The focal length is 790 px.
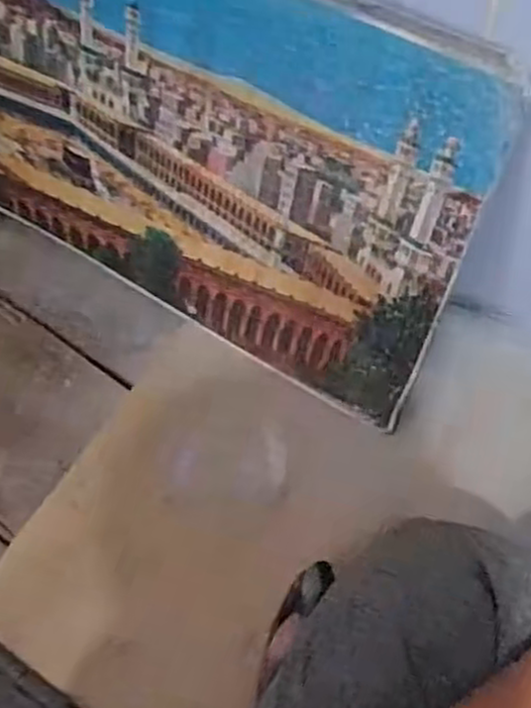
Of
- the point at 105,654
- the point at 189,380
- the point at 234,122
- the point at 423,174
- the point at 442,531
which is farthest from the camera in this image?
the point at 189,380

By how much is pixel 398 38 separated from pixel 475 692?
1.372 ft

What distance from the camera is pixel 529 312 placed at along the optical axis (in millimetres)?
771

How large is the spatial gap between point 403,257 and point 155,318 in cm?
33.6

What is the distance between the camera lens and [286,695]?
507 millimetres

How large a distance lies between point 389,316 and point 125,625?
377 millimetres

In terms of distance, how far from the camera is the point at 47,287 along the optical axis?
91.6 cm

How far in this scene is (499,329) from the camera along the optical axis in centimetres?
77.2

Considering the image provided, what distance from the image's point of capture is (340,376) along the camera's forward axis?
75.1 centimetres

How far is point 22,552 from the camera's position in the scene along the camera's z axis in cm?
74.8

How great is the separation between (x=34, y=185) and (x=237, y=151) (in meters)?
0.26

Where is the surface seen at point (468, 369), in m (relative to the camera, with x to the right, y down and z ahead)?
(0.199, 0.016, 0.771)

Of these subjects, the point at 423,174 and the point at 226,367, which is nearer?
the point at 423,174

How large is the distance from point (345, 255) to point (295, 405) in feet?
0.55

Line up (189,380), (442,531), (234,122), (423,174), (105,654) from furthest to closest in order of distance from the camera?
1. (189,380)
2. (105,654)
3. (234,122)
4. (423,174)
5. (442,531)

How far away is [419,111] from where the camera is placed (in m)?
0.56

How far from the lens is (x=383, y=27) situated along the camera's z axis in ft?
1.77

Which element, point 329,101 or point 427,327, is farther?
point 427,327

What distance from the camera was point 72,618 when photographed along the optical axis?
734 mm

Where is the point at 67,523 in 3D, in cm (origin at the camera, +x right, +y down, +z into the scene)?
(-19.0, 16.4, 75.6)

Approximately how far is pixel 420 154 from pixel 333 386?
0.25 meters

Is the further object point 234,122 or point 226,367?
point 226,367

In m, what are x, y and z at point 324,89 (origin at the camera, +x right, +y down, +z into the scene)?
(0.044, -0.193, 0.591)
